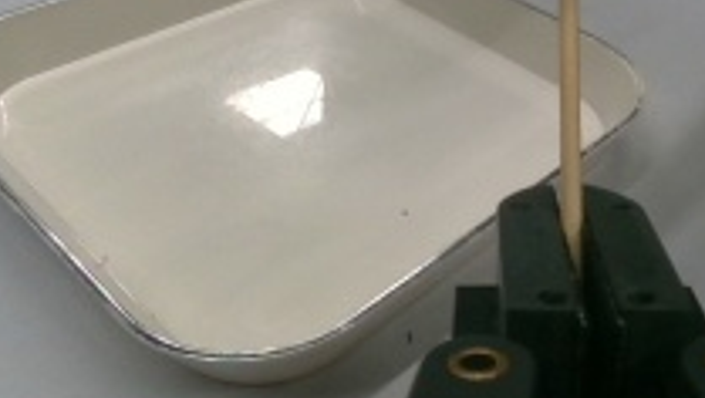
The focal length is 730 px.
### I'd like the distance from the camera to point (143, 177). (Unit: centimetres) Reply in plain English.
The depth of point (143, 177) is 19.8 centimetres.

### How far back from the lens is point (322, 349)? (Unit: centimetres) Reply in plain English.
Along the camera's viewing axis, point (322, 349) is 13.8 centimetres out.

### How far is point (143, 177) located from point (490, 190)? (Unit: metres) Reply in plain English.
Straight-line distance, point (143, 177) to point (490, 190): 0.088 metres.

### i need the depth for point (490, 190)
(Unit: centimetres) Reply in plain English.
The z-distance from the camera to point (490, 190) is 18.9 centimetres.

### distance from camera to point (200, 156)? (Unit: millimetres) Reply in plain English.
From the lens, point (200, 156) is about 203 millimetres away.

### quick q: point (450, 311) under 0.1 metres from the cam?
no

